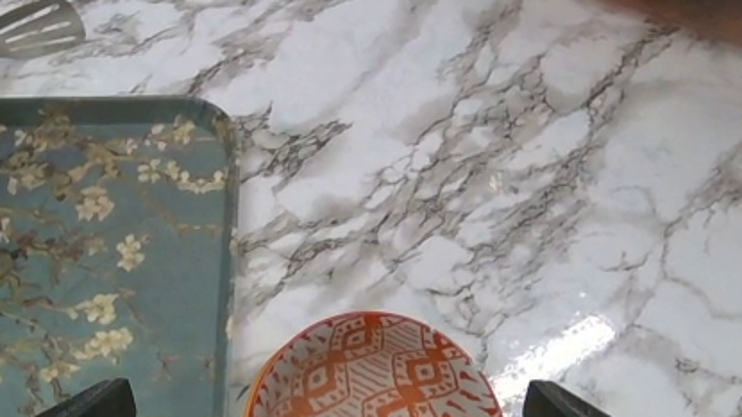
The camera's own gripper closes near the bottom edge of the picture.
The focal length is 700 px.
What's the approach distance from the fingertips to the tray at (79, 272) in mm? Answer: 207 mm
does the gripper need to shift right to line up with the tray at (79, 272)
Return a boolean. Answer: False
